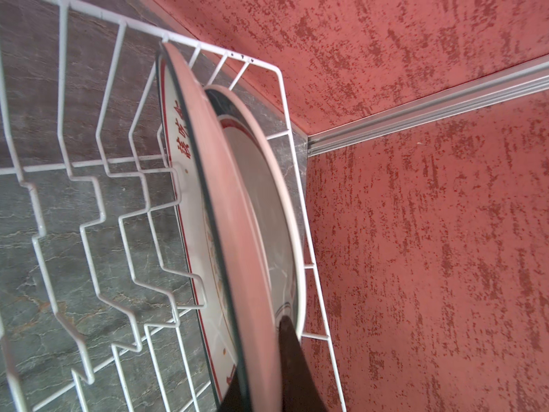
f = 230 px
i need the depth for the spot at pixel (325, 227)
Looks like 51.9cm.
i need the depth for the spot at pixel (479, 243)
Looks like 35.6cm.
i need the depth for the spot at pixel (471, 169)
Looks like 38.0cm.
